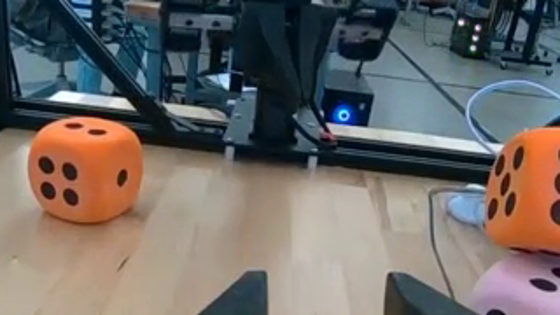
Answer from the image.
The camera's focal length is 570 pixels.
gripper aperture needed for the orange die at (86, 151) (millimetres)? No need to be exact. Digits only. 100
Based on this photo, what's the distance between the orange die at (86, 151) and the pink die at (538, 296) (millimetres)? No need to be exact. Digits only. 377
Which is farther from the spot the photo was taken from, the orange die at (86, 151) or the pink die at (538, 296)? orange die
